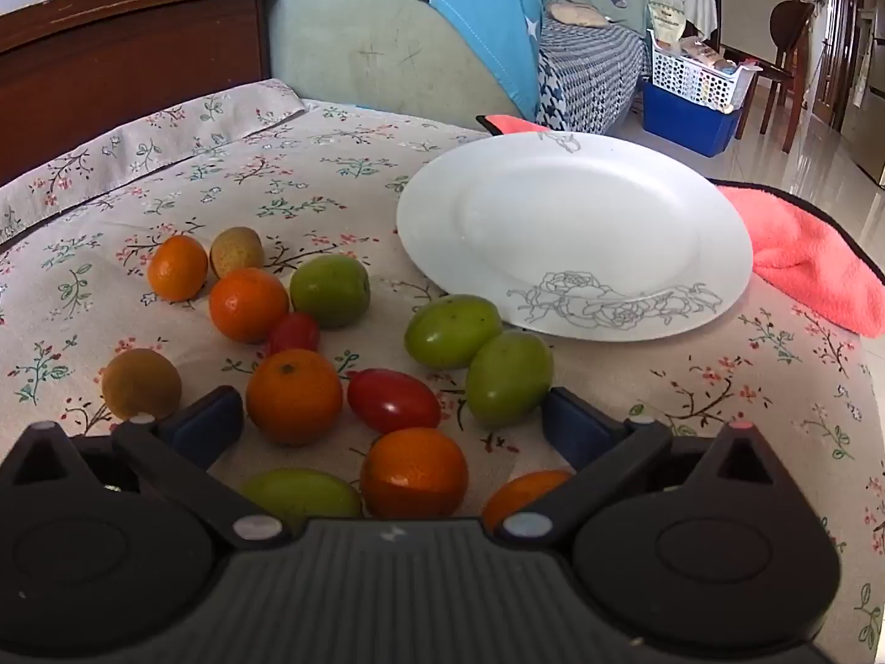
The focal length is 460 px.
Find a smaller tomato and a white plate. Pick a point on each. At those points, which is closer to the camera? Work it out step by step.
Smaller tomato: pixel (386, 399), depth ≈ 13.9 cm
White plate: pixel (588, 235), depth ≈ 23.6 cm
Compare the depths: 13.9 < 23.6
Closer to the camera: smaller tomato
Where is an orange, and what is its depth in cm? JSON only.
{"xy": [293, 394], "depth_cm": 13.3}
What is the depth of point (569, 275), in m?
0.21
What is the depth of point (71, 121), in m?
0.31
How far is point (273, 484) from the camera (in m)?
0.11
